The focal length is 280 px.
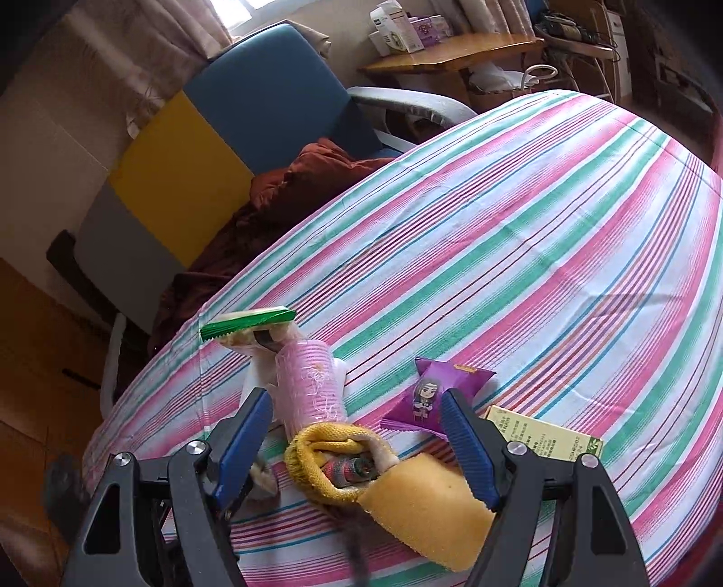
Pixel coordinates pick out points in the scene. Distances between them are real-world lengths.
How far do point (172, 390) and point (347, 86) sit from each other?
1.118m

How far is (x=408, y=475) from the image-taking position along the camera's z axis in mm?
111

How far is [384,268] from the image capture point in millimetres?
247

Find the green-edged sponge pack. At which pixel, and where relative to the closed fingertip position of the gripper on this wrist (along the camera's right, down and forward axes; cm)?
[246,326], offset (-6.5, -3.0, 2.5)

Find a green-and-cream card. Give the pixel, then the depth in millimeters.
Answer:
(547, 438), 104 millimeters

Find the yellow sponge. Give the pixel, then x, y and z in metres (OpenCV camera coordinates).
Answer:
[429,506], at (0.032, 0.083, 0.097)

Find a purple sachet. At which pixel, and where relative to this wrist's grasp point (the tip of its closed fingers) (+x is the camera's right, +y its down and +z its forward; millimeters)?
(434, 393), offset (41, 5, 13)

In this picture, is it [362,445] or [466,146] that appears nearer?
[362,445]

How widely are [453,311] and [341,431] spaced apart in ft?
0.392

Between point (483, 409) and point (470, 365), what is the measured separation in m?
0.033

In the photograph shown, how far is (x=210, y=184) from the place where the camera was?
670mm

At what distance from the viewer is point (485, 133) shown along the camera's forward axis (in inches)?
10.86

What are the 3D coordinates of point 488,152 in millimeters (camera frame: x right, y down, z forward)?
(155, -191, 258)

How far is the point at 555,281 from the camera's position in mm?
166

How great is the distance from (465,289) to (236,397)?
237mm

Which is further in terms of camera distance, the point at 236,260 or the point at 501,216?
the point at 236,260

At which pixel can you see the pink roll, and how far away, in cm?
(310, 384), 16.7 cm

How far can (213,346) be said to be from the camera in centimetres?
31.3

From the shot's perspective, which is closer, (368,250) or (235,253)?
(368,250)

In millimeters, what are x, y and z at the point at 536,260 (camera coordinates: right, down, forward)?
(140, -43, 181)

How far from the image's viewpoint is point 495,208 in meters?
0.220

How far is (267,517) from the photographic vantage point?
177 millimetres
